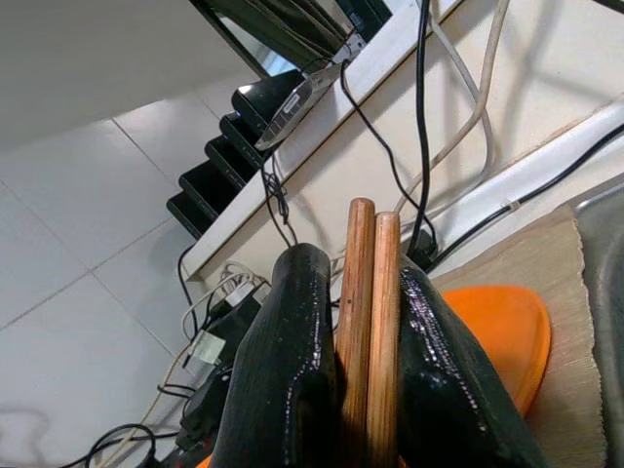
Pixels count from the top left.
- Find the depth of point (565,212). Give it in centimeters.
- 33.2 cm.
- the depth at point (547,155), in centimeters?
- 40.4 cm.
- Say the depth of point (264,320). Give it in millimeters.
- 68 mm.
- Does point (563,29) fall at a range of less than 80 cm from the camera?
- Yes.
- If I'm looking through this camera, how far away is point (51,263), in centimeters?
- 72.0 cm.
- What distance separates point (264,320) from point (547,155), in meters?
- 0.431 m.
